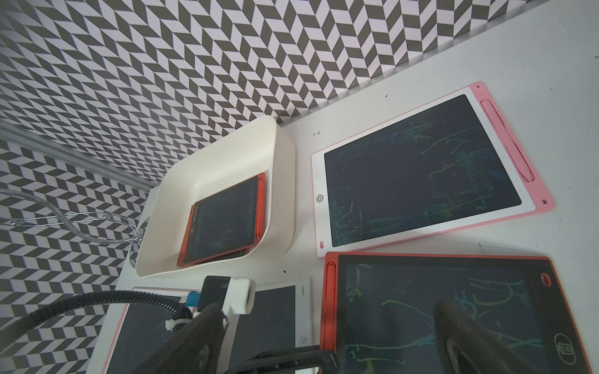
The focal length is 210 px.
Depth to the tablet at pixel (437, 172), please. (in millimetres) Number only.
289
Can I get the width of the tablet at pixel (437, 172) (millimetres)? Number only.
190
